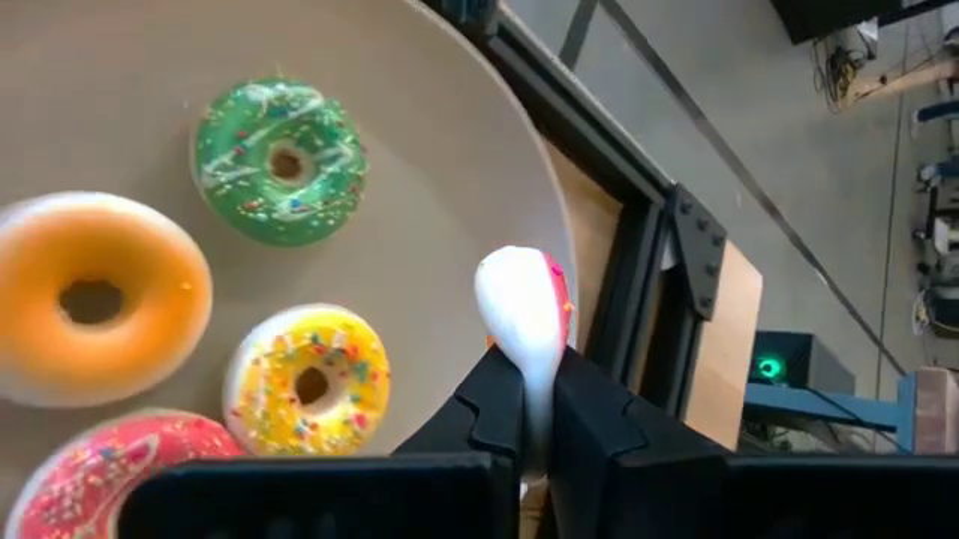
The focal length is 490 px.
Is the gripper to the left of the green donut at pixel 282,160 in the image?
no
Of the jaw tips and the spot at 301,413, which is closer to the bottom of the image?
The spot at 301,413 is nearer the bottom of the image than the jaw tips.
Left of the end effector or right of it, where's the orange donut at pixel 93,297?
It's left for the orange donut at pixel 93,297.
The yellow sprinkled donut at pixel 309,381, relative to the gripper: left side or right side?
Left!
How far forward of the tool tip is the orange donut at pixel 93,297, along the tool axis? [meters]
Looks like 0.015 m.
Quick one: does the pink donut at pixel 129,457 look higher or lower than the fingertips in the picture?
The pink donut at pixel 129,457 is lower in the picture.
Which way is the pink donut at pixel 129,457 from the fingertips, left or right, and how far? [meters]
Roughly 0.096 m left for the pink donut at pixel 129,457.
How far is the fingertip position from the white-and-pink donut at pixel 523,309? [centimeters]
About 1.9 cm from the white-and-pink donut at pixel 523,309.
